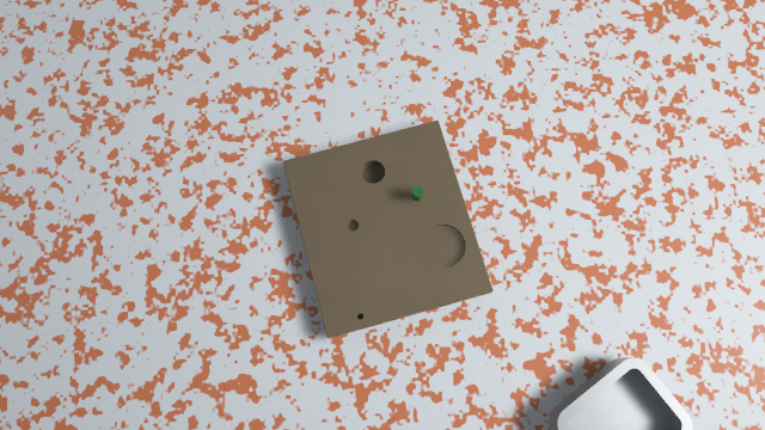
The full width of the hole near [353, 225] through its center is 0.3 inches.
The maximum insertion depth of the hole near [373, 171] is 0.4 inches.
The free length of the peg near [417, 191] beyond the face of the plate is 0.5 inches.
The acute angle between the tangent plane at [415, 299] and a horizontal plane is 0°.
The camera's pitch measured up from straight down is 14°.
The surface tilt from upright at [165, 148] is 90°.
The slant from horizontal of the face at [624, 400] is 0°.
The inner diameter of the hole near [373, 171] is 0.7 inches.
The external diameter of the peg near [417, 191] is 0.3 inches.
